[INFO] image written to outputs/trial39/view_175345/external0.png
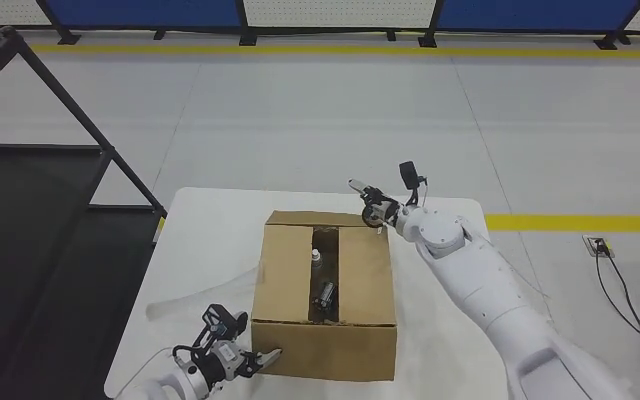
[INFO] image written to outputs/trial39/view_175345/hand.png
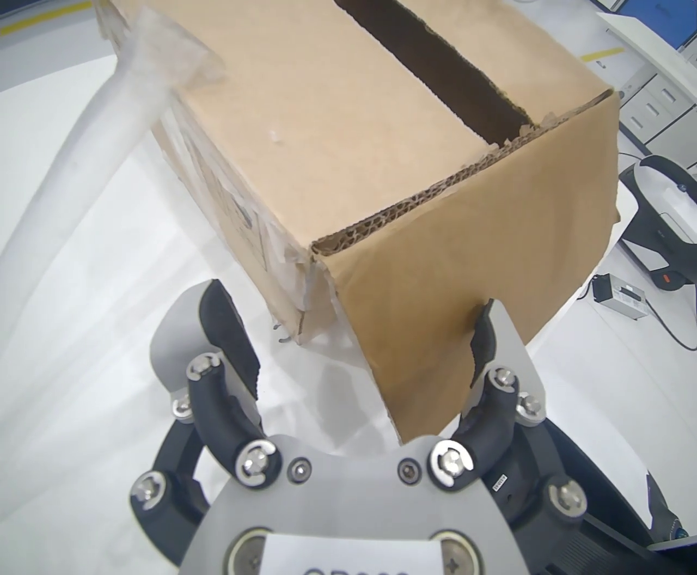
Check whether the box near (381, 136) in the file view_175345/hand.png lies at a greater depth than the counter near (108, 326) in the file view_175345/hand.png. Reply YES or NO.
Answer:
NO
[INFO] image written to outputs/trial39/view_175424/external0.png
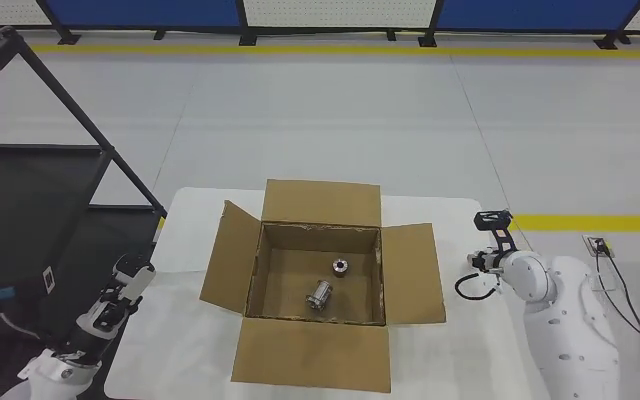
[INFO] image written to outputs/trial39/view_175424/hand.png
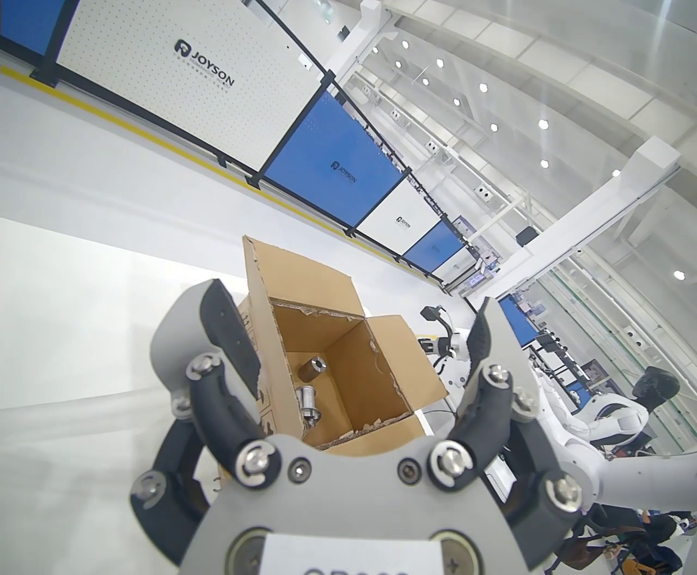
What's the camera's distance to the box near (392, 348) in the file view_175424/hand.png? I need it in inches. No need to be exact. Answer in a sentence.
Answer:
I'd say 23 inches.
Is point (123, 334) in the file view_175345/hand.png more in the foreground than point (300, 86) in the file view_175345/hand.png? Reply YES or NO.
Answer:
NO
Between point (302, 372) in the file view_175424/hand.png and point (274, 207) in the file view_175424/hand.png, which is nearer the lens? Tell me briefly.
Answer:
Looks like point (302, 372) in the file view_175424/hand.png.
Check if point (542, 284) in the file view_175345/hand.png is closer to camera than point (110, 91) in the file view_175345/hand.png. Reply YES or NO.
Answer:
NO
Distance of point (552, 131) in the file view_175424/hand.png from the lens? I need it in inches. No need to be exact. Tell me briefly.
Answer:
Estimated at 193 inches.
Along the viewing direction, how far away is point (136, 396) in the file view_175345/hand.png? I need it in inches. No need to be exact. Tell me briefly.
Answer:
Roughly 7 inches.
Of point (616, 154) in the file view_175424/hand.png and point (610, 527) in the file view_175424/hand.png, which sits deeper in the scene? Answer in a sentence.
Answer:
I think point (616, 154) in the file view_175424/hand.png.
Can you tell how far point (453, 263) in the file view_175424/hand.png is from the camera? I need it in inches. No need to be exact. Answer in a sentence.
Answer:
The camera is 205 inches from point (453, 263) in the file view_175424/hand.png.
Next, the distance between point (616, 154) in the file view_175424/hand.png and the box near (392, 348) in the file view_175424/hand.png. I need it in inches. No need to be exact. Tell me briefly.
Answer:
Roughly 250 inches in a straight line.
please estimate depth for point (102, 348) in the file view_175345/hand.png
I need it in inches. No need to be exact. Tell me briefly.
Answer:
About 7 inches from the camera.
